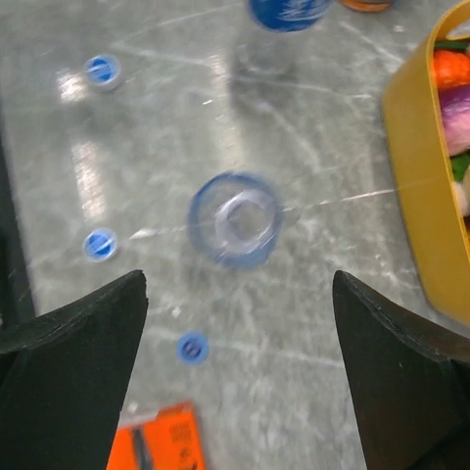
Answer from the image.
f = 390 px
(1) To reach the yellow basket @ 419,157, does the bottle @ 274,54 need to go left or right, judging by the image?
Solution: Right
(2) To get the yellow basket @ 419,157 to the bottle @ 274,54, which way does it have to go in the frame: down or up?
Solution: Up
